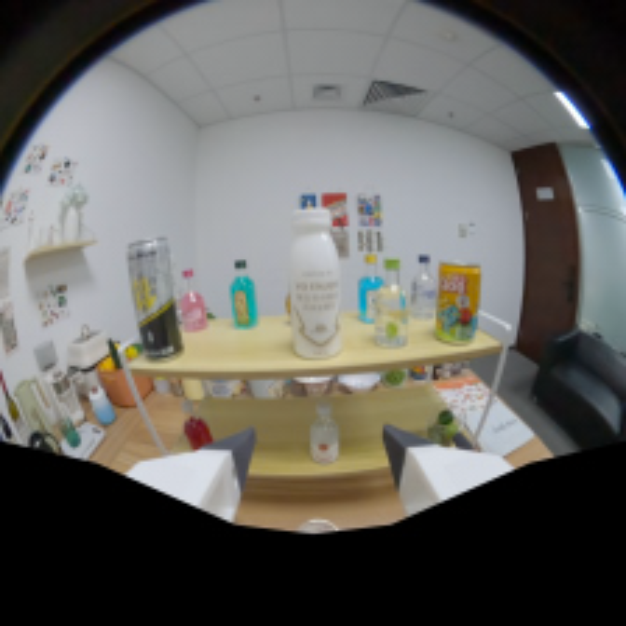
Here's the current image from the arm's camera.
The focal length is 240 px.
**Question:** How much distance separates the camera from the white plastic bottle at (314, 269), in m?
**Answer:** Depth: 0.222 m.

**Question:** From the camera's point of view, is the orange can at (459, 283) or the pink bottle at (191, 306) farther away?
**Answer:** Looks like the pink bottle.

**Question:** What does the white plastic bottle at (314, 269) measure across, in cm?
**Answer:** I'd estimate 4.6 cm.

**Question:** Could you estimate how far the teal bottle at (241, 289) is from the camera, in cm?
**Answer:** Roughly 34.1 cm from the viewpoint.

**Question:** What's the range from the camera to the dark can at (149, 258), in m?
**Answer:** 0.217 m, roughly.

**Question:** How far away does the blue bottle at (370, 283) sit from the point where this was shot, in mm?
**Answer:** About 339 mm.

